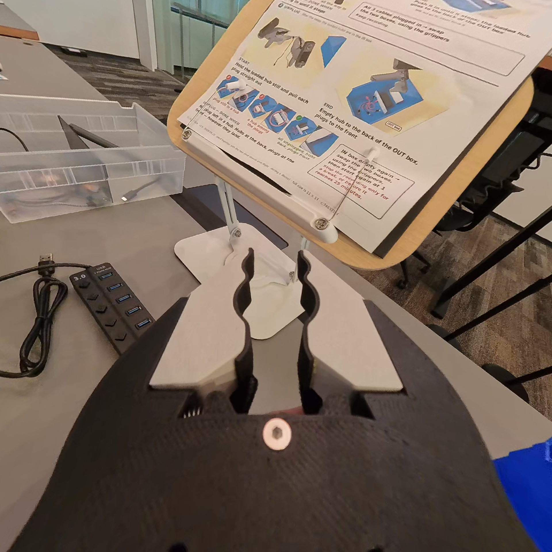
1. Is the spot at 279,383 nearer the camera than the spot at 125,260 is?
Yes
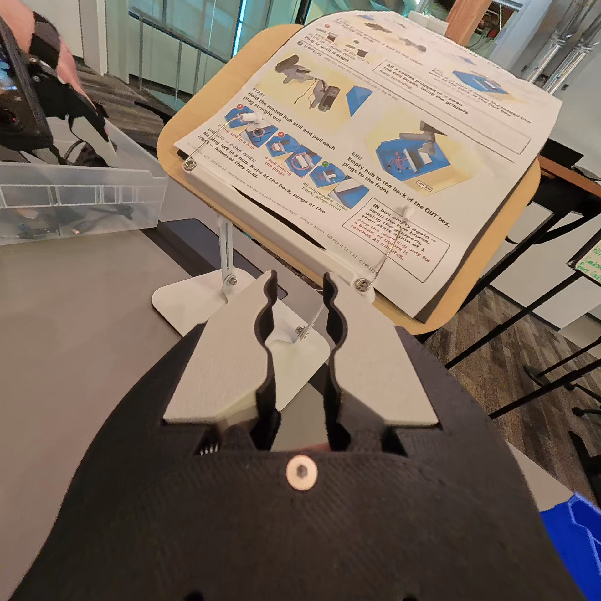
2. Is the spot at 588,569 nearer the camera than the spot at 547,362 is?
Yes
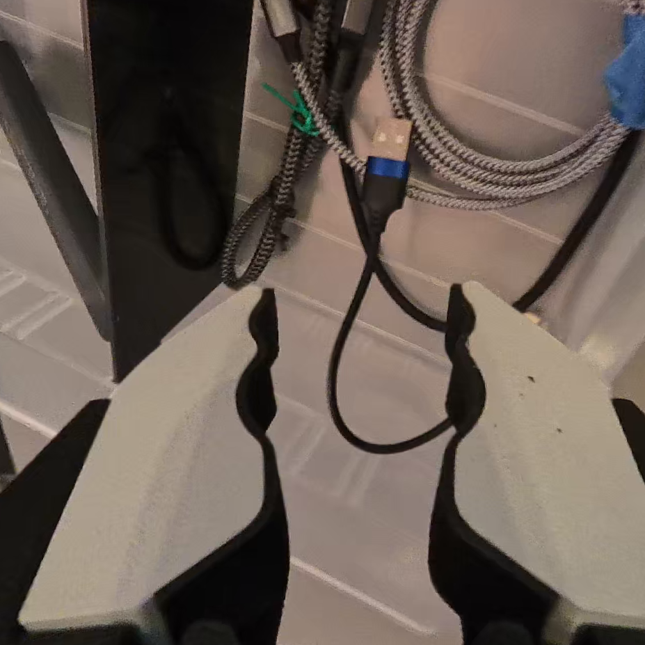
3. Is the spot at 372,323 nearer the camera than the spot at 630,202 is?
No
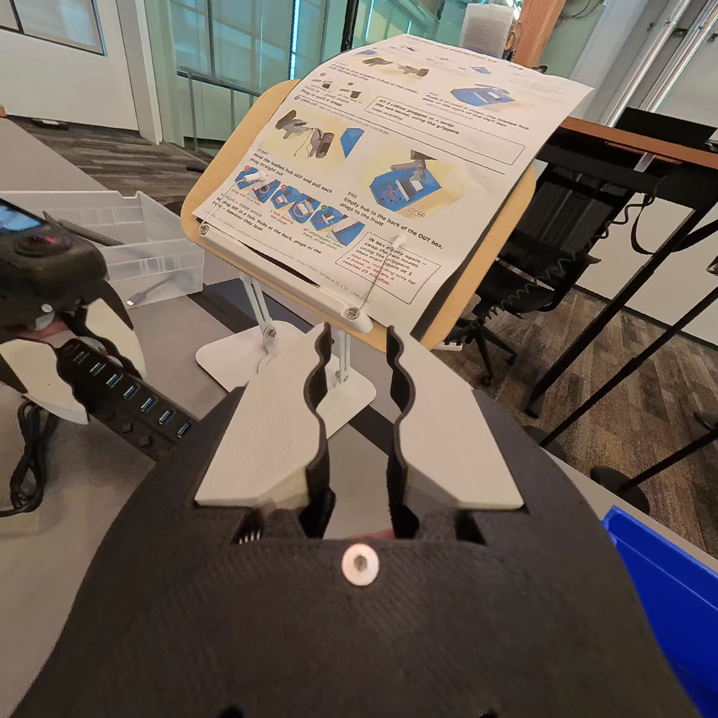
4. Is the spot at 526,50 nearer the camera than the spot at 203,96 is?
Yes
